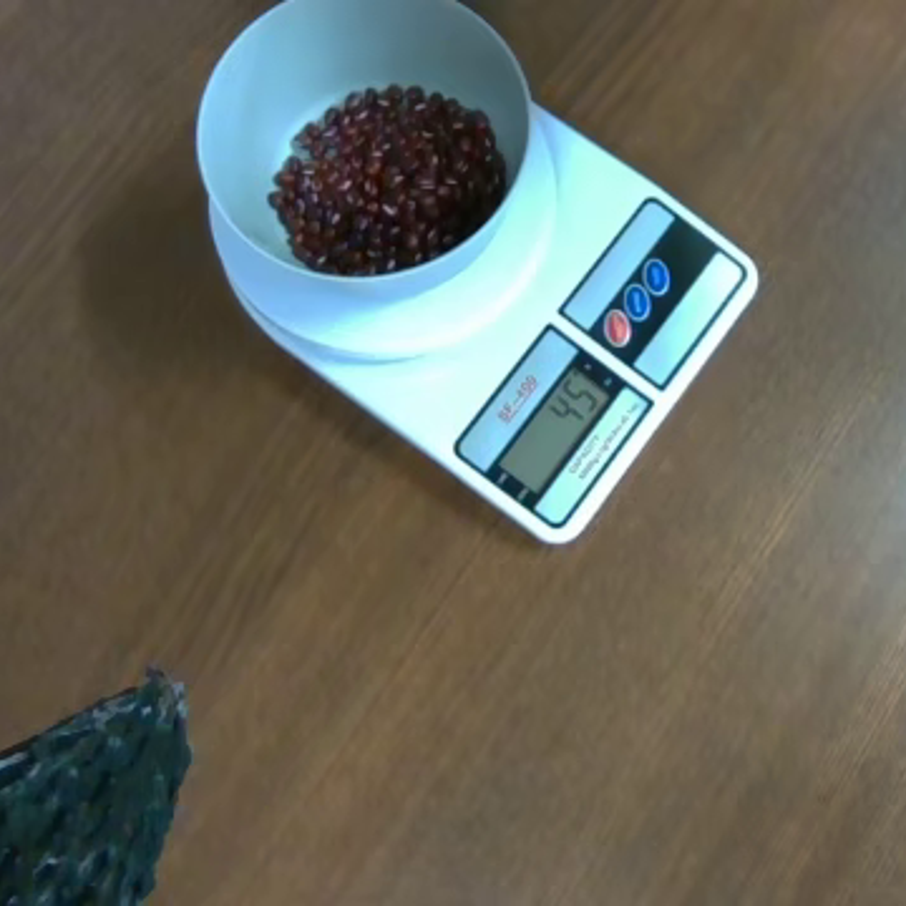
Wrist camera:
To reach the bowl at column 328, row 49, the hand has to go left.
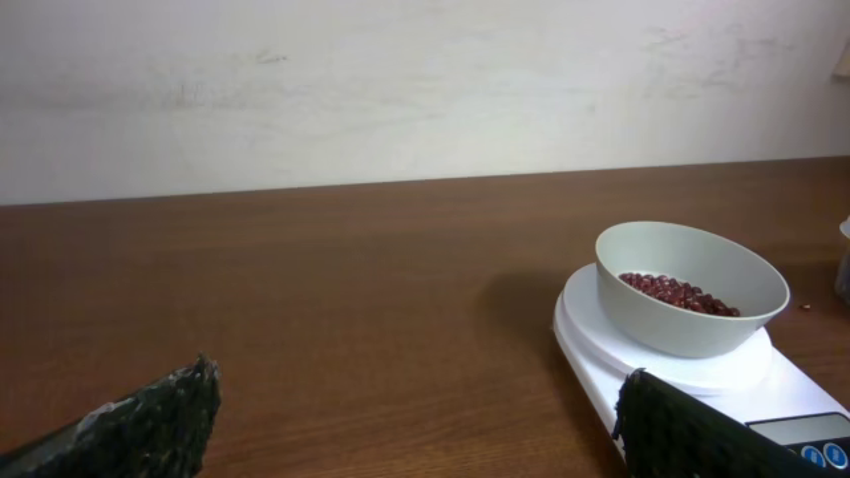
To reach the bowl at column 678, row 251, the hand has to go right.
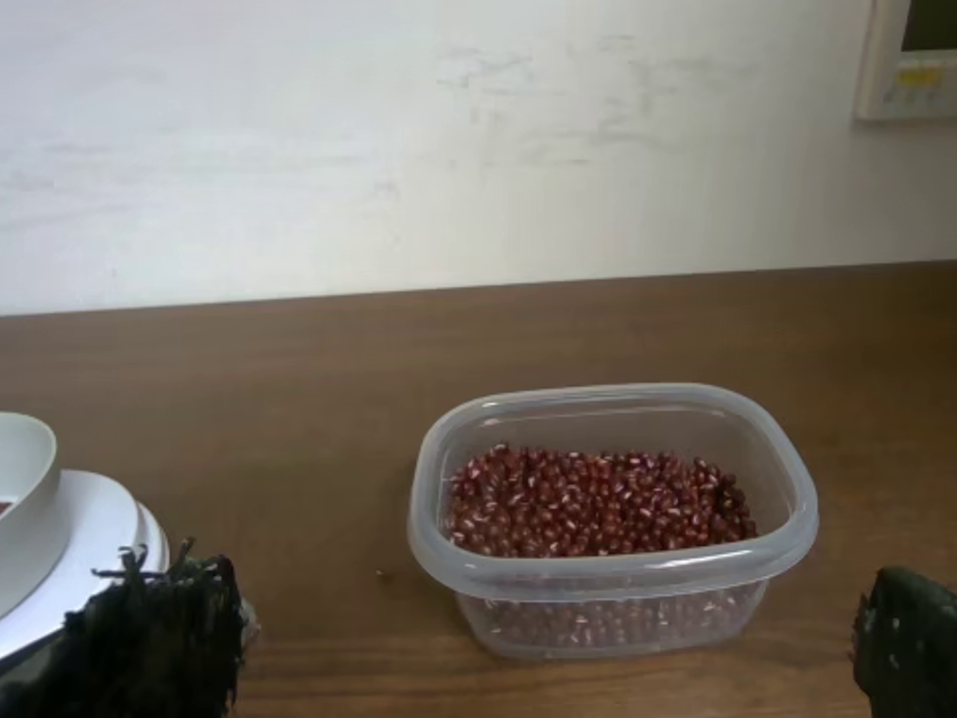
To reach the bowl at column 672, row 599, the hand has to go right.
